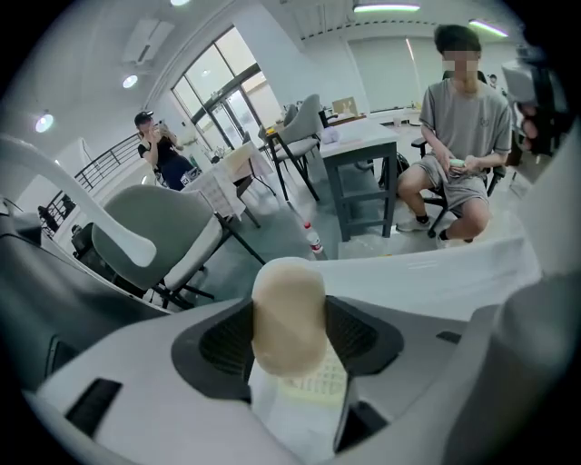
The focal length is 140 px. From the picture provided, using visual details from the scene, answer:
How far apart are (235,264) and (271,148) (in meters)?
0.979

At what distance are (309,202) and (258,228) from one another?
53.9cm

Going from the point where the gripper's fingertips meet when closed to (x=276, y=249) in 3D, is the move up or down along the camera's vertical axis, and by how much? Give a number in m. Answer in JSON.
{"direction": "down", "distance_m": 0.078}

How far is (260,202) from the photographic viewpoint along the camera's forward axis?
5.352 ft

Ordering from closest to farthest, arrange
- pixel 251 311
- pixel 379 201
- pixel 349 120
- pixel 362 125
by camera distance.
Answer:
pixel 251 311, pixel 362 125, pixel 379 201, pixel 349 120

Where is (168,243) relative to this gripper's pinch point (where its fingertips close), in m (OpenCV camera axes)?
(-0.380, -0.017, 0.228)

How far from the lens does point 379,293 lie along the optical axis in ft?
0.508

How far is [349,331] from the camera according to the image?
0.065 meters

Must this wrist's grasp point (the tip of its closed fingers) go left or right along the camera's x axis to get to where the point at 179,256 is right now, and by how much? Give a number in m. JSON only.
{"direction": "left", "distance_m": 0.371}

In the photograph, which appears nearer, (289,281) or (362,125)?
(289,281)

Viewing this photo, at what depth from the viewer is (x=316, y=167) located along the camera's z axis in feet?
5.597

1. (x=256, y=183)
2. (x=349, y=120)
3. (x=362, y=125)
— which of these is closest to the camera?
(x=362, y=125)

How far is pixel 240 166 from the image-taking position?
1072 mm

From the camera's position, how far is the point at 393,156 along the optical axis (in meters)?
0.551

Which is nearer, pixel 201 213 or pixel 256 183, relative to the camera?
pixel 201 213

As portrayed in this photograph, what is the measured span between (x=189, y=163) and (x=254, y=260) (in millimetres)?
1147

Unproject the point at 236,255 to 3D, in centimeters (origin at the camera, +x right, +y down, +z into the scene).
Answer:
(-47.3, 20.9, 114.7)

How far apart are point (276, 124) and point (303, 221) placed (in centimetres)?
398.9

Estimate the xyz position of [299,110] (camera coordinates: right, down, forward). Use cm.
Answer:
(5.6, -79.8, 72.8)

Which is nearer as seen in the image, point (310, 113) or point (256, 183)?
point (310, 113)

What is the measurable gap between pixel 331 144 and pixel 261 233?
2.894ft

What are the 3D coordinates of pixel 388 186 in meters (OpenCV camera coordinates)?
(0.573, -0.266, 0.689)

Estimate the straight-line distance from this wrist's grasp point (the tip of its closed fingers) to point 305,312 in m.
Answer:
0.022

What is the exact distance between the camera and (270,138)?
90.5 centimetres

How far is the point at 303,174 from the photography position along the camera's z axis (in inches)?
41.24

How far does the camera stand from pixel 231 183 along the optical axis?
0.965 m

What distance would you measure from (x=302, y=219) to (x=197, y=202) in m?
0.815
